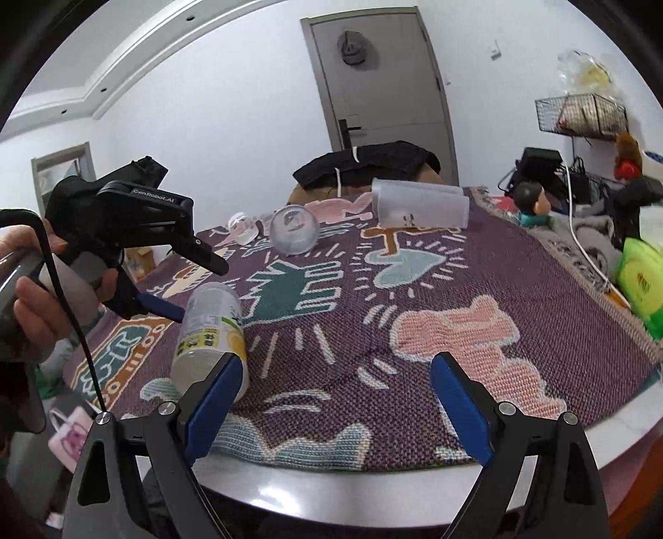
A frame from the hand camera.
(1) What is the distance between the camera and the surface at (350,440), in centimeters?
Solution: Depth: 13.6 centimeters.
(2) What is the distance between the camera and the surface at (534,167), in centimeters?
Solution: Depth: 35.7 centimeters.
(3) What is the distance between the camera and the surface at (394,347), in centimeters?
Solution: Depth: 19.9 centimeters.
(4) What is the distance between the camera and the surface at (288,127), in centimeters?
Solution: Depth: 155.5 centimeters.
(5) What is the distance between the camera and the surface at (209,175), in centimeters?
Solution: Depth: 175.8 centimeters.
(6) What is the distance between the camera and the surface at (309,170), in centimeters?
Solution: Depth: 82.0 centimeters.
